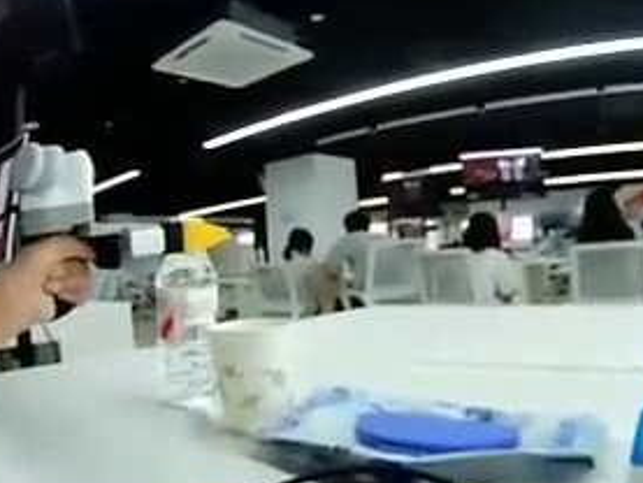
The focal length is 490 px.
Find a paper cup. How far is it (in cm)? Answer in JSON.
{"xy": [249, 349], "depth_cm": 35.5}
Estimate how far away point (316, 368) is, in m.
0.610
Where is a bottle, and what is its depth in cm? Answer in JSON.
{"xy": [189, 279], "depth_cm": 43.5}
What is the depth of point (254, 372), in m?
0.356
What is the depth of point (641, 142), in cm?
461.6
